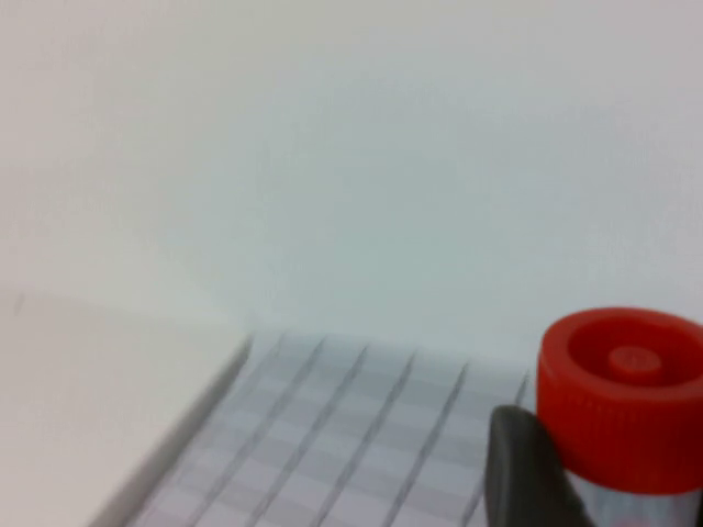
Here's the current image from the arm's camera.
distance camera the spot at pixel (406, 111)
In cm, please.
40.8 centimetres
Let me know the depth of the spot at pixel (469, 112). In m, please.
0.386 metres
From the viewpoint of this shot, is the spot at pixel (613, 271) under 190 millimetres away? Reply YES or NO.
NO
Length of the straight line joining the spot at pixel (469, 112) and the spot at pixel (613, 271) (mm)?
132 millimetres
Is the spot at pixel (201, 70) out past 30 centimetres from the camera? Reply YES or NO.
YES
